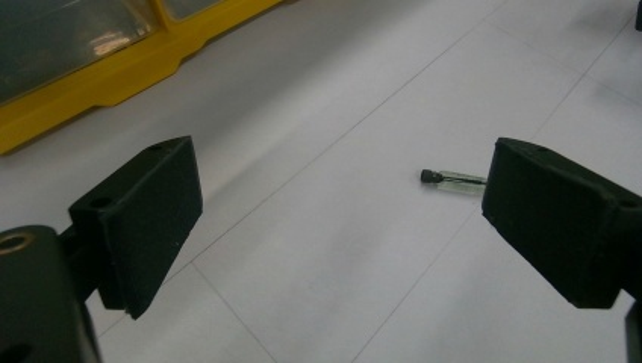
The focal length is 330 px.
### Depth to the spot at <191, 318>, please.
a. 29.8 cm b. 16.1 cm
b.

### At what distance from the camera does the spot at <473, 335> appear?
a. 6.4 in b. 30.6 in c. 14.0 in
a.

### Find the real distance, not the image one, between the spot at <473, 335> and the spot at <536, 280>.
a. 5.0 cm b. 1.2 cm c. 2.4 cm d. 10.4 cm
a.

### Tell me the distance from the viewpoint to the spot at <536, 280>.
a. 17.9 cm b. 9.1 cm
a.

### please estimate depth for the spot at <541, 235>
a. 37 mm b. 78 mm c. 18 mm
b.

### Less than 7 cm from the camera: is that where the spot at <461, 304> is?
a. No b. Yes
a.

